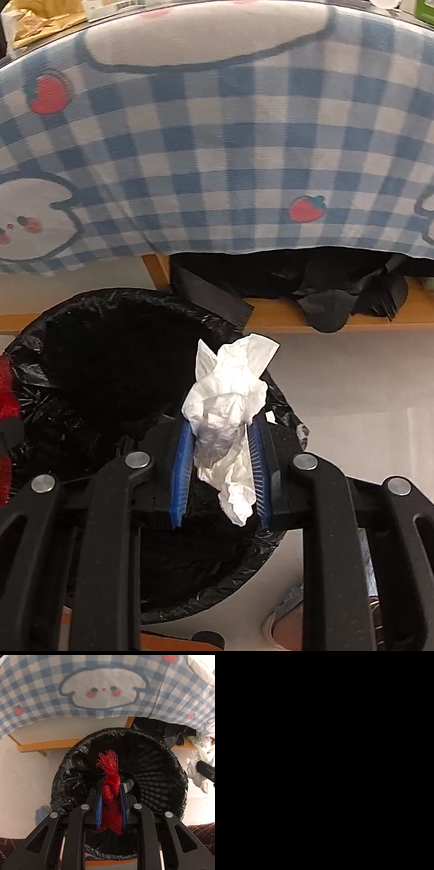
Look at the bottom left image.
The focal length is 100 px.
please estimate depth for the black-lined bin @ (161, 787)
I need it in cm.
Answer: 25.0 centimetres.
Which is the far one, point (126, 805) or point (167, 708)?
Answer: Point (167, 708).
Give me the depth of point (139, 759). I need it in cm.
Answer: 27.9 centimetres.
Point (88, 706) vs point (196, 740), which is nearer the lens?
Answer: Point (88, 706).
